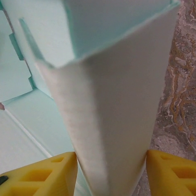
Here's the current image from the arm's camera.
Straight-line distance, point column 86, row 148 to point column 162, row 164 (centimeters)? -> 3.5 centimeters
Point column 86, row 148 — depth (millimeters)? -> 67 millimeters
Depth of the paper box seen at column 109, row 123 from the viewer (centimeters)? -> 6.0 centimeters
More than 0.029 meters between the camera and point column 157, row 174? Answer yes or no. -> yes
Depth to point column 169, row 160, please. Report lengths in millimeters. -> 74 millimeters
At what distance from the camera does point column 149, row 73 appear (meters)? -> 0.064 meters
